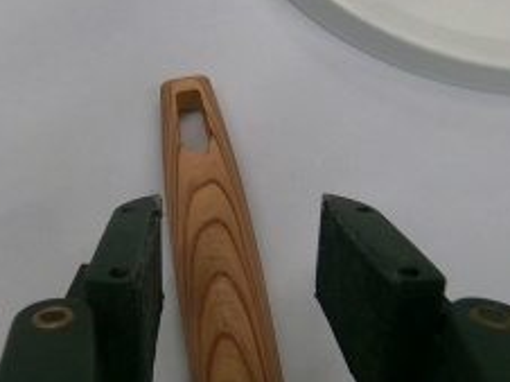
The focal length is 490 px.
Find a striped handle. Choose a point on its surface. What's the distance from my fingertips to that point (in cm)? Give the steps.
Where the fingertips would meet: pixel (231, 240), depth ≈ 11.4 cm
Striped handle: pixel (220, 276), depth ≈ 13.7 cm
Forward = object depth − fingertip depth = 13.7 − 11.4 = 2.3 cm
Right of the fingertips ≈ -0.1 cm
Down from the fingertips ≈ 1.2 cm
Distance = √(forward² + right² + down²) = √(2.3² + (-0.1)² + 1.2²) = 2.6 cm
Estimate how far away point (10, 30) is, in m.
0.169
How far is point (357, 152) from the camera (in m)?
0.155
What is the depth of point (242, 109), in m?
0.159
